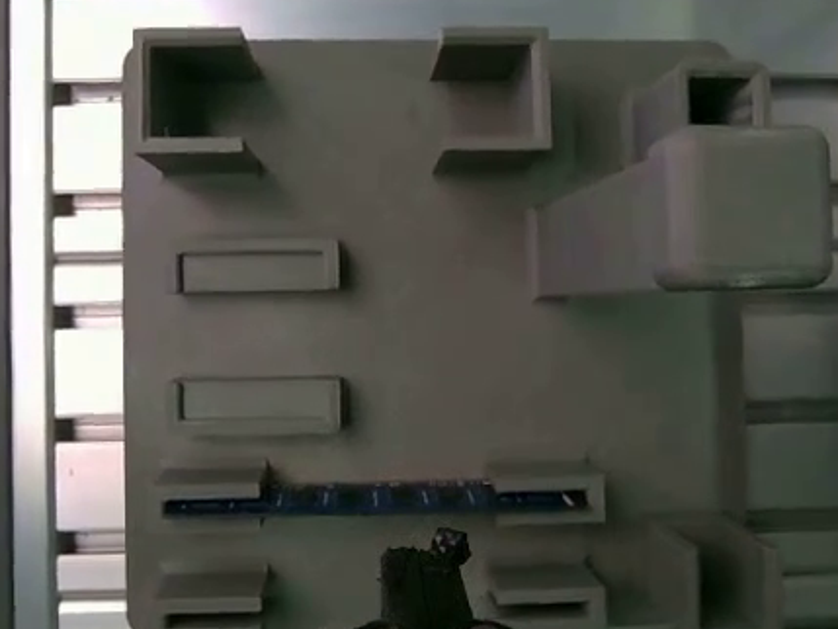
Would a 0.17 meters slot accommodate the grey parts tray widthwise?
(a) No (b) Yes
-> (a) No
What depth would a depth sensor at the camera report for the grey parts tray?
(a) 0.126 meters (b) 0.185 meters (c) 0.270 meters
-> (c) 0.270 meters
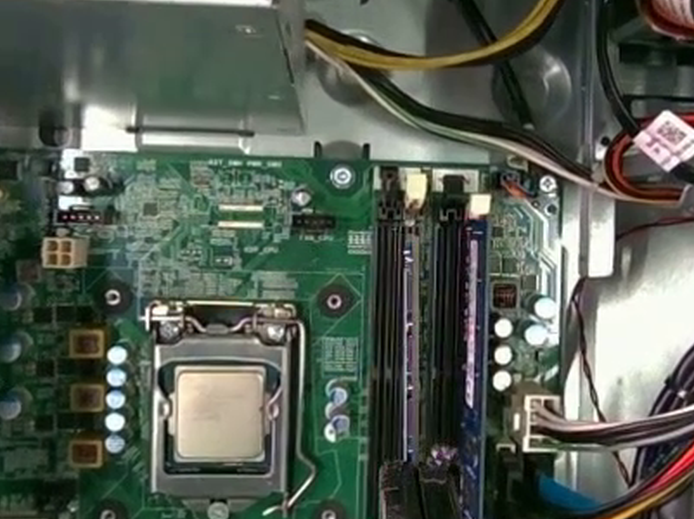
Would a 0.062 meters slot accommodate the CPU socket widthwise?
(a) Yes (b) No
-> (a) Yes
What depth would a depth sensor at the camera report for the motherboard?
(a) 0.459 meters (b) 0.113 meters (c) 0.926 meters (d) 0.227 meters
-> (d) 0.227 meters
